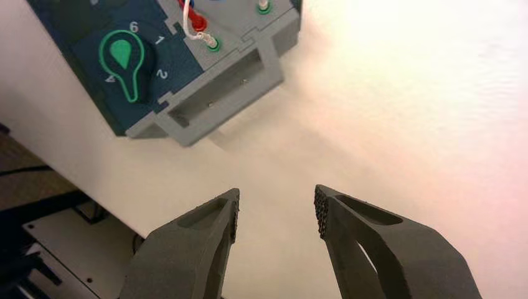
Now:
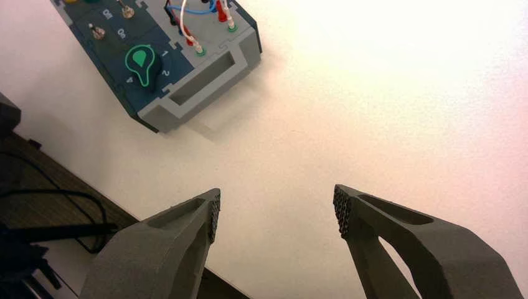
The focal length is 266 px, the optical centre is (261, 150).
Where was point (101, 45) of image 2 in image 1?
[61, 12]
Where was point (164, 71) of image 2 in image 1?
[160, 72]
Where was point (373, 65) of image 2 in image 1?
[453, 67]
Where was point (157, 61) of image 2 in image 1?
[148, 57]
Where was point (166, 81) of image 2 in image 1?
[163, 88]
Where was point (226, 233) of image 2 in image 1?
[237, 260]
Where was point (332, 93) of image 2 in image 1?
[389, 102]
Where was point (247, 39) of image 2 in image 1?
[285, 31]
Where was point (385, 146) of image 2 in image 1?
[442, 183]
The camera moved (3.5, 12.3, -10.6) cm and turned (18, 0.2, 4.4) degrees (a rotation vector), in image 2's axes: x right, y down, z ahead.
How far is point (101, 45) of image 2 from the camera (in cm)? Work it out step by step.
In image 1: (61, 12)
Lens distortion: small
Corrected for the turn = (61, 12) rotated by (-18, -0.2, -4.4) degrees = (72, 119)
Parallax in y = 119 − 45 = 74 px
Pixels from centre = 119 − 150 = -31 px
Depth = (focal length × move down − pixels from centre × move ahead) / parallax = (266 × 12.3 − (-31) × (-10.6)) / 74 = (3271.8 − 328.6) / 74 = 2943.2 / 74 = 39.8 cm
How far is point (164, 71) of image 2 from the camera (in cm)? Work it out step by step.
In image 1: (160, 72)
Lens distortion: small
Corrected for the turn = (160, 72) rotated by (-18, -0.2, -4.4) degrees = (160, 165)
Parallax in y = 165 − 71 = 94 px
Pixels from centre = 165 − 150 = 15 px
Depth = (focal length × move down − pixels from centre × move ahead) / parallax = (266 × 12.3 − 15 × (-10.6)) / 94 = (3271.8 − (-159)) / 94 = 3430.8 / 94 = 36.5 cm
